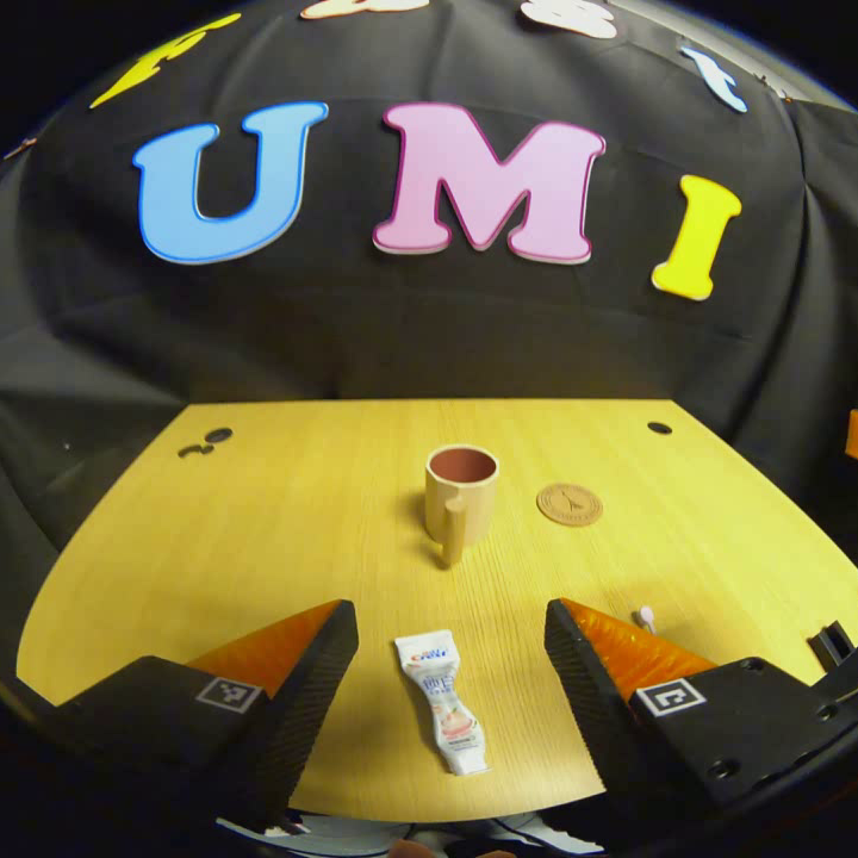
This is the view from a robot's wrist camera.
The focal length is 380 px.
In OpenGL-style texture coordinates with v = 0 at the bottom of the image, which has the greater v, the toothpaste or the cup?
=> The cup
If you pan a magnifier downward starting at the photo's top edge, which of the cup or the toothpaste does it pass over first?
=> The cup
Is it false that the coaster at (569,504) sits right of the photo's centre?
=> No
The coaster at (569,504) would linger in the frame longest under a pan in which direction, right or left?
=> Right
